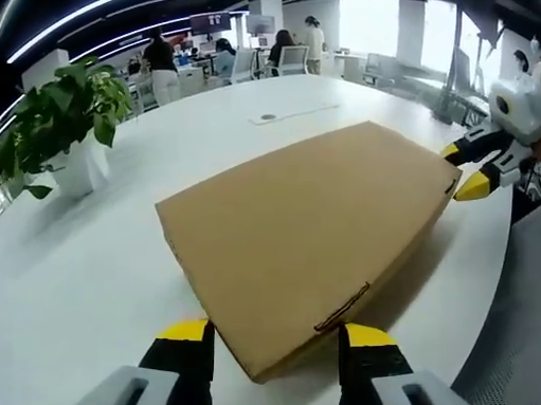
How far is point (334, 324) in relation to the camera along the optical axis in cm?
9.8

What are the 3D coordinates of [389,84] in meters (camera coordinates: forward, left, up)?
(2.375, -1.551, 1.630)

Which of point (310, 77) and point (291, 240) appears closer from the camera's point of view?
point (291, 240)

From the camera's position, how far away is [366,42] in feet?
11.54

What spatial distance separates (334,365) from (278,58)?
3.21m

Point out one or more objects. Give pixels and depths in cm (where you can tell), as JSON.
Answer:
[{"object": "potted plant", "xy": [72, 125]}, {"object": "white table", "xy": [87, 262]}, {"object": "closed brown cardboard shoe box", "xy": [305, 225], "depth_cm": 14.1}]

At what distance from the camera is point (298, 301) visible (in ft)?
0.34

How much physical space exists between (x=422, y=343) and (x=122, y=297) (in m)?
0.33

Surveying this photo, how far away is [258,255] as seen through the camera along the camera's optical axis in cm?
12.6

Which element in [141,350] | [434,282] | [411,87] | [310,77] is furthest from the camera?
[411,87]

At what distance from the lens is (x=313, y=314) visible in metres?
0.10

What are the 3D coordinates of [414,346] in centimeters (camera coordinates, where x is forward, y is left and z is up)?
(14.3, -13.5, -13.2)

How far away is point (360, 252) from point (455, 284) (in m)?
0.18

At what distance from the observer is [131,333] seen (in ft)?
0.56

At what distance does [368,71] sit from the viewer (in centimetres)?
350.8

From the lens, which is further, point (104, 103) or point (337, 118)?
point (337, 118)

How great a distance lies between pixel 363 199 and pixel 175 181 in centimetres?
32.1

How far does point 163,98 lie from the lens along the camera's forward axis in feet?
7.45
